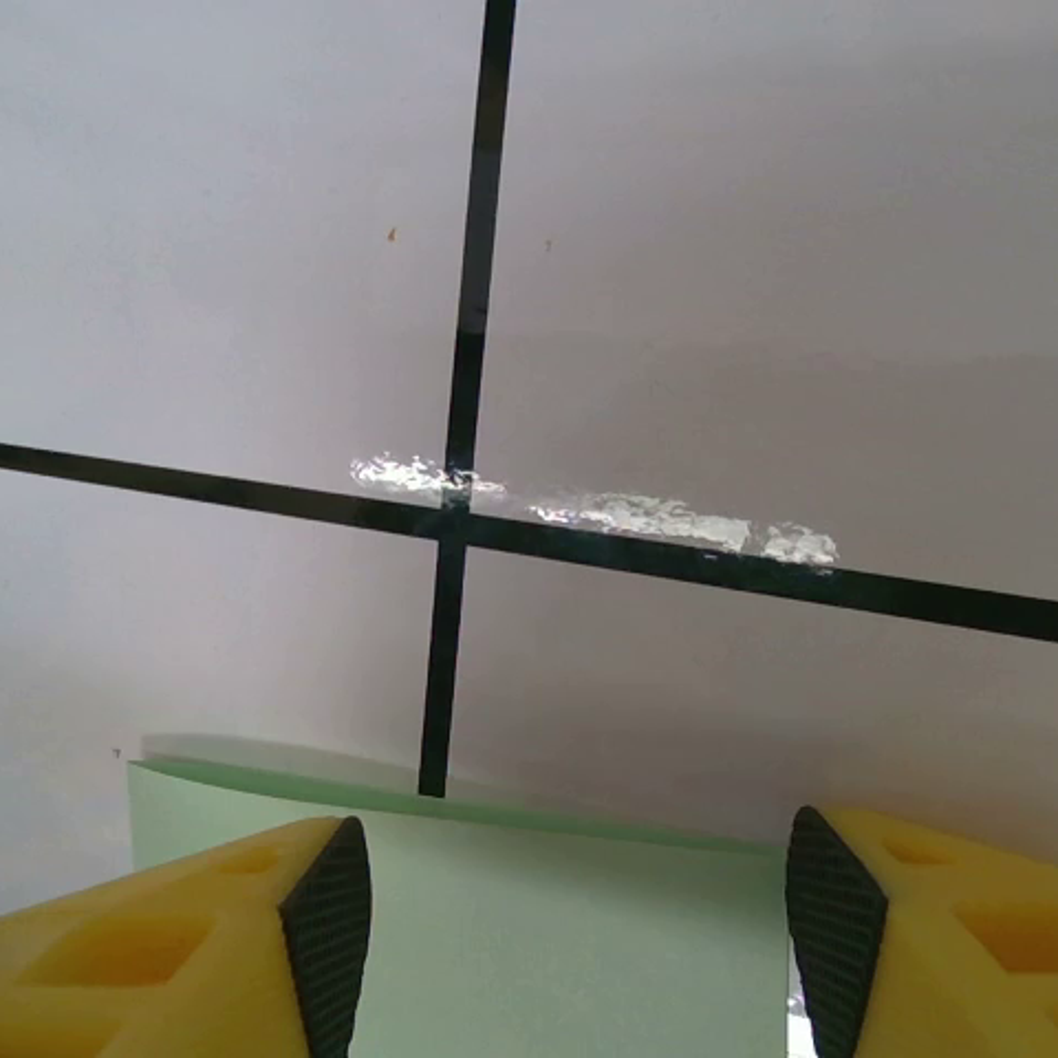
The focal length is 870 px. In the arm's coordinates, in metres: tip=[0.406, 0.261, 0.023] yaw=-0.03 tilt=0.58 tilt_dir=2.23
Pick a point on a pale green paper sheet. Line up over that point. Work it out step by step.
Pale green paper sheet: pixel (547, 942)
Spot straight below the gripper: (609, 829)
Gap right in the image ≈ -0.009 m
Gap up in the image ≈ -0.016 m
Image right, in the arm's axes = (cos(yaw), sin(yaw)) = (cos(-0.03), sin(-0.03)) = (1.000, -0.030)
Image up, in the arm's axes = (-sin(yaw), cos(yaw)) = (0.030, 1.000)
Move = gap right * image right + gap up * image up = -0.009 * (1.000, -0.030) + (-0.016) * (0.030, 1.000) = (-0.009, -0.016) m
New position = tip + move = (0.406, 0.261) + (-0.009, -0.016) = (0.397, 0.245) m
Length of the move = sqrt((-0.009)^2 + (-0.016)^2) = 0.018 m
Lined up before moving (within 0.02 m)? 0.018 < 0.02, so yes
